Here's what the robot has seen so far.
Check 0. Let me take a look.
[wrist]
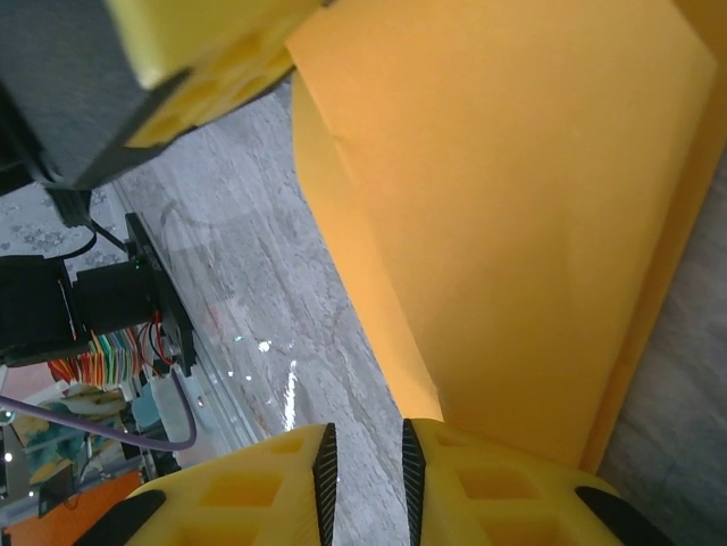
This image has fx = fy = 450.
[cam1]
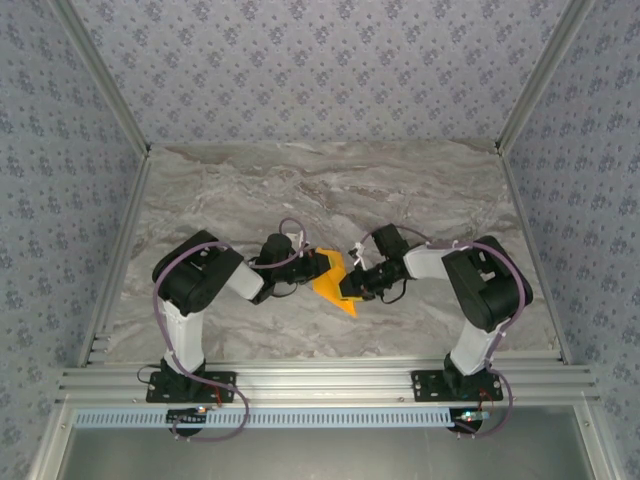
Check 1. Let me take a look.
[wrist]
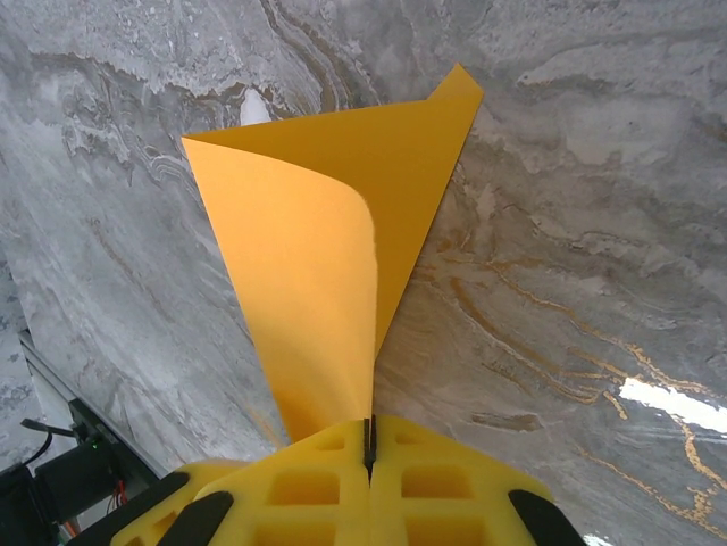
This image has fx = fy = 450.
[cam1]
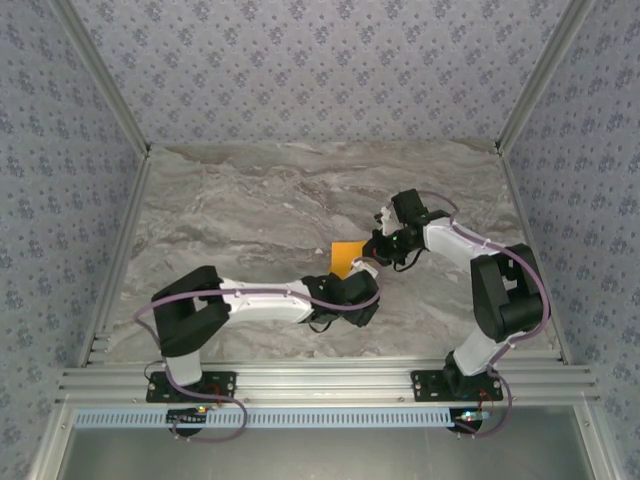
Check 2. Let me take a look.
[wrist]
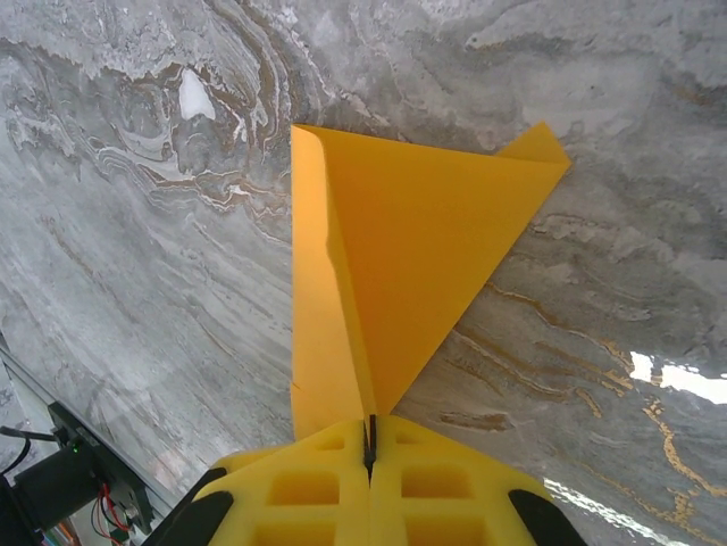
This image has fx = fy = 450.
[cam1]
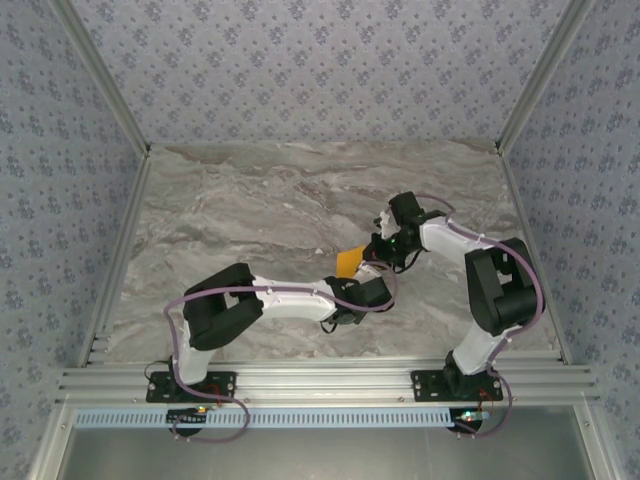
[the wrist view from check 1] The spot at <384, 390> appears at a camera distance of 18 cm.
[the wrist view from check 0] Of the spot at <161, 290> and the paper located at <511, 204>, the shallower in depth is the paper located at <511, 204>.
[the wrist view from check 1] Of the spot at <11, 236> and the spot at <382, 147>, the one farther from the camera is the spot at <11, 236>.
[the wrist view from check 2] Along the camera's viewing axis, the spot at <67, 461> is 43 cm out.
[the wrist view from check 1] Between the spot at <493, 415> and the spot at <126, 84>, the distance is 25 cm.
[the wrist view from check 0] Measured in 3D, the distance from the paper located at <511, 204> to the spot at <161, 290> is 38 cm.
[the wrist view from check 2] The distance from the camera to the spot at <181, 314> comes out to 23 cm.
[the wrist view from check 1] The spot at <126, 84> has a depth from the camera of 24 cm.
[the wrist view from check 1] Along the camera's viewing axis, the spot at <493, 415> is 15 cm out.
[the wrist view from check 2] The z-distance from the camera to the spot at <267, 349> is 19 cm.
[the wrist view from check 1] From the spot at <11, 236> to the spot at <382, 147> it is 56 cm.
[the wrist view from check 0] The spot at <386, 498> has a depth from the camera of 14 cm.
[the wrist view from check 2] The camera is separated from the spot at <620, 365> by 10 cm.
